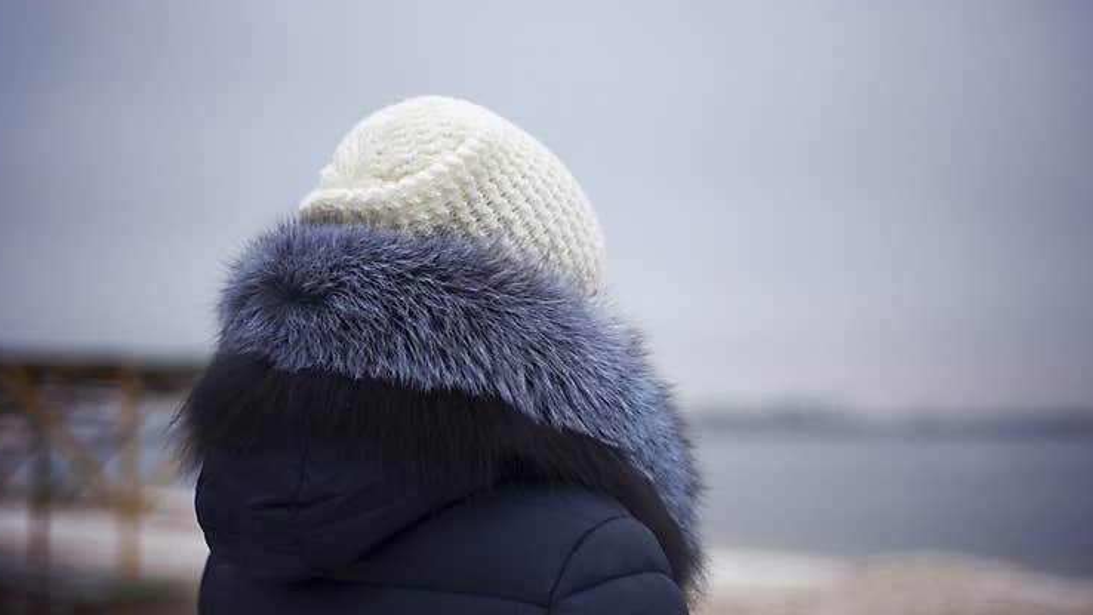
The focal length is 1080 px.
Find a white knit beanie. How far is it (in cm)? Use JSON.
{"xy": [462, 187], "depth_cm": 90.6}
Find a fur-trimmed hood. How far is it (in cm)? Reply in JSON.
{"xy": [445, 374], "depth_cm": 83.4}
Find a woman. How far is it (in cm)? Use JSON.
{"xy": [440, 489], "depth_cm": 81.0}
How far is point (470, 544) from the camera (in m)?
0.816
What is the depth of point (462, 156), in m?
0.899
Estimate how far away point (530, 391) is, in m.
0.846
